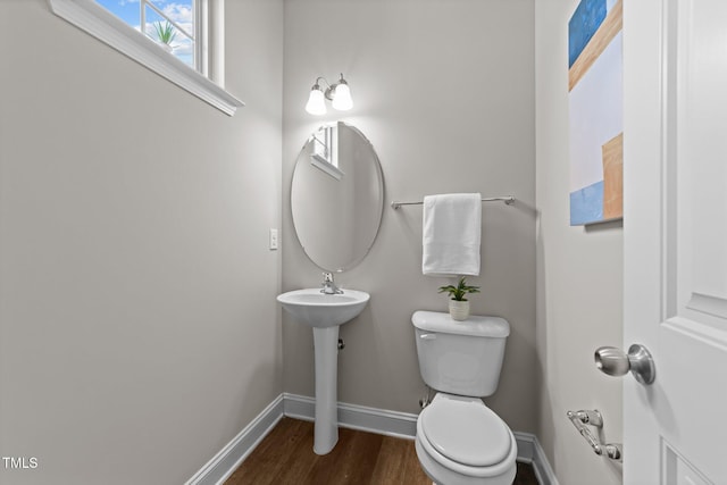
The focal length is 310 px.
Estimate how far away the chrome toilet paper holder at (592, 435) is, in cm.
81.1
